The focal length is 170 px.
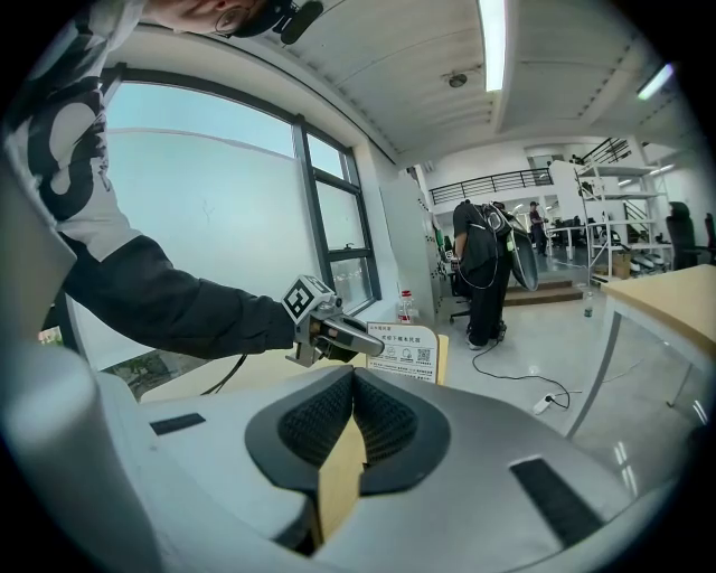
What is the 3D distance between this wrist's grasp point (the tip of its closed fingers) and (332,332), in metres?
0.16

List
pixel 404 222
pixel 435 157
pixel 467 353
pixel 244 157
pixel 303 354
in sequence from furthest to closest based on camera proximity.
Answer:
pixel 435 157 → pixel 404 222 → pixel 467 353 → pixel 244 157 → pixel 303 354

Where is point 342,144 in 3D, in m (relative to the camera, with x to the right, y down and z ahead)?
(-0.133, -1.935, 1.887)

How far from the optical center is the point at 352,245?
190.5cm

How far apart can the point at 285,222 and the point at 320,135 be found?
1318 mm

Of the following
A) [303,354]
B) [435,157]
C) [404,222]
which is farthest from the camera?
[435,157]

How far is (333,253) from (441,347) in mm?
1389

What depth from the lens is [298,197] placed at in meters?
1.33

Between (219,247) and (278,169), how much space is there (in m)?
0.83

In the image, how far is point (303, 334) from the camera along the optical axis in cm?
27.0

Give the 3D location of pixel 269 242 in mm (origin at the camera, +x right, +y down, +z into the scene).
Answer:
(-588, -322, 1100)

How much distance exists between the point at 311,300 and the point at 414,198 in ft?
6.38

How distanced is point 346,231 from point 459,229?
113.5 cm

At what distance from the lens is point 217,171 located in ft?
2.57

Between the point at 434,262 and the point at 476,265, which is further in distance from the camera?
the point at 434,262

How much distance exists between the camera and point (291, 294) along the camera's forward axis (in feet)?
0.94

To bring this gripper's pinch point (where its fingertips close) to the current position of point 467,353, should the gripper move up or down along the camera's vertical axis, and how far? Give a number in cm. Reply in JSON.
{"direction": "down", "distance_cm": 52.0}

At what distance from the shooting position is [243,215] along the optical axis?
3.106 ft

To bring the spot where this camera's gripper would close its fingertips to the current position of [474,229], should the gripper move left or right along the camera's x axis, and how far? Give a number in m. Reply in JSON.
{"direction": "right", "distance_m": 0.946}

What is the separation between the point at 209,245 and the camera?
78.0 cm

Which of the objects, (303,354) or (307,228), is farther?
(307,228)

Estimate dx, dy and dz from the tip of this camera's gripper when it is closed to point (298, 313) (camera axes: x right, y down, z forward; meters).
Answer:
(-0.084, -0.010, 0.168)

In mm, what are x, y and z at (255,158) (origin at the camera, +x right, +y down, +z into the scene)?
(-735, -983, 993)

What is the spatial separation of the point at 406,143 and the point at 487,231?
2.41m

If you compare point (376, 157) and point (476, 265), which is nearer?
point (476, 265)

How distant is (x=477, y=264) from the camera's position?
1119 mm

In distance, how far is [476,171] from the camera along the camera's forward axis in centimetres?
514.9
